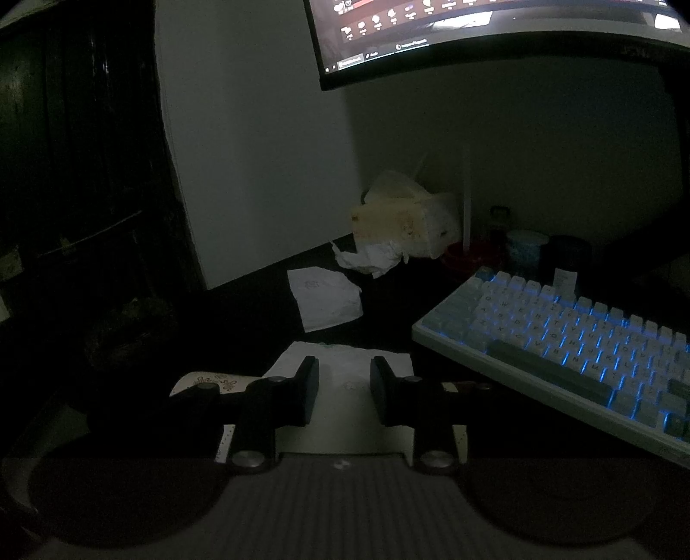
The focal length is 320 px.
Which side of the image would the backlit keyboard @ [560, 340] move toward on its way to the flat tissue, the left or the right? left
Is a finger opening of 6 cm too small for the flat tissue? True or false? True
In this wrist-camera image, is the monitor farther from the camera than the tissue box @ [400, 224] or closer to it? closer
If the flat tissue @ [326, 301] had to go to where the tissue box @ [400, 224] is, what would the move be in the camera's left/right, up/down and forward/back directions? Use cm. 9.5 right; 10.3 up; 7.5 forward
